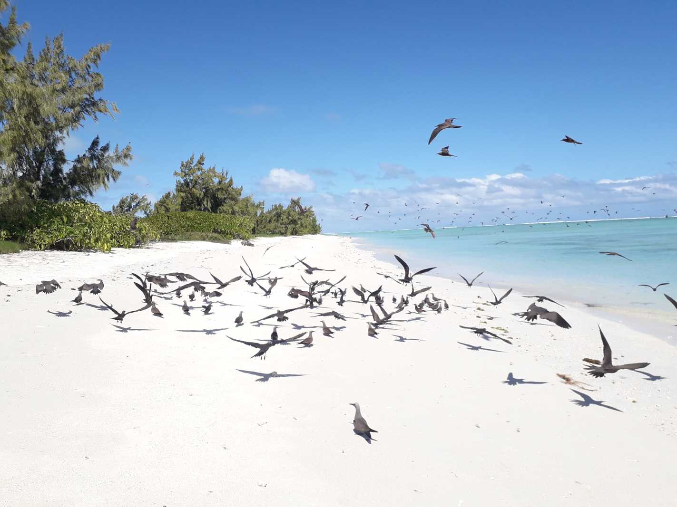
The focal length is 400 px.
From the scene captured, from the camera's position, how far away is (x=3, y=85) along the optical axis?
13.0 m

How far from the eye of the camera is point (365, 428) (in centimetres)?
257

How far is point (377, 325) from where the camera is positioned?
5.33 metres

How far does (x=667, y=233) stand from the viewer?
4881cm

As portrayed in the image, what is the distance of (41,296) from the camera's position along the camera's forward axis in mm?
6238

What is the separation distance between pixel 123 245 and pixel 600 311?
1718 cm

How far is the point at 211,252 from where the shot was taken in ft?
60.4

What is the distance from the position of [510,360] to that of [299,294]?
12.6ft

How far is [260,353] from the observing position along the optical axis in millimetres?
3477

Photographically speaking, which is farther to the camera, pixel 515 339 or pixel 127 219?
pixel 127 219

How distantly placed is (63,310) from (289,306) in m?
3.17

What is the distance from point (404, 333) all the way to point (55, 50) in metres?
22.9

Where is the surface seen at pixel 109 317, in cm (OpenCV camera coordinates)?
(-298, 83, 523)

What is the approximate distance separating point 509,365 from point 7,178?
57.7 feet

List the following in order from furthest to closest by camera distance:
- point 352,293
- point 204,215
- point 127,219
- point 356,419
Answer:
point 204,215
point 127,219
point 352,293
point 356,419

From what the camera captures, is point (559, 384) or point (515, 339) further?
point (515, 339)

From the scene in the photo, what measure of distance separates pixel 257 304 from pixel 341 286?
10.7 feet

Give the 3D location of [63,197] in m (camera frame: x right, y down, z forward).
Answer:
(-13.09, -2.65, 19.12)

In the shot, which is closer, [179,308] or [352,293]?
[179,308]

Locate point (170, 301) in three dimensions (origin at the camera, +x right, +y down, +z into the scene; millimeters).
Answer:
(-2719, 784, 6488)

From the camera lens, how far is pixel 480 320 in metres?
7.01

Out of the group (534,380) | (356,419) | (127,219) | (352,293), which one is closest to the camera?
(356,419)

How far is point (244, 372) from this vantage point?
3.64 metres
